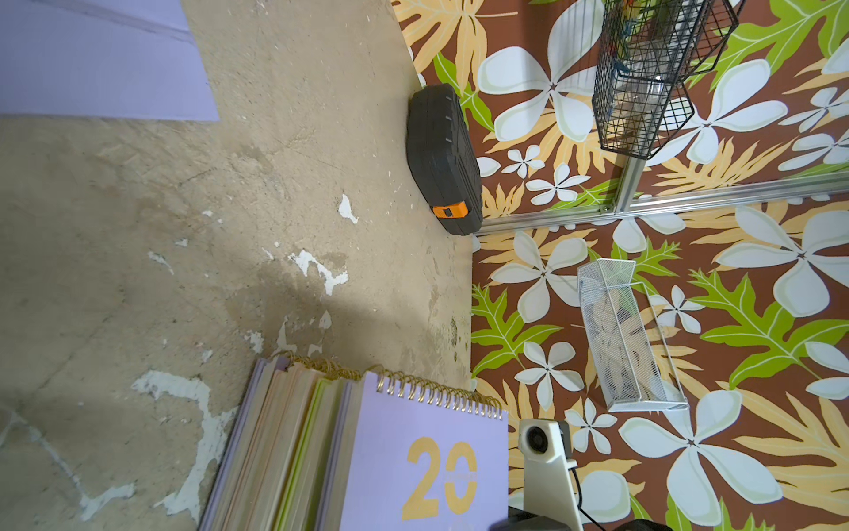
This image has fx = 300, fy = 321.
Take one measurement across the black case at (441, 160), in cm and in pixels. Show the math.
Physical span: about 23.7 cm
Edge pixels: (421, 89), (463, 234)
Span in the image = sqrt((463 - 421)^2 + (234 - 89)^2) = 151 px
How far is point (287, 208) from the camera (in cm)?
20.6
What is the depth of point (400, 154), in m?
0.399
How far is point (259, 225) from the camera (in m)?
0.184
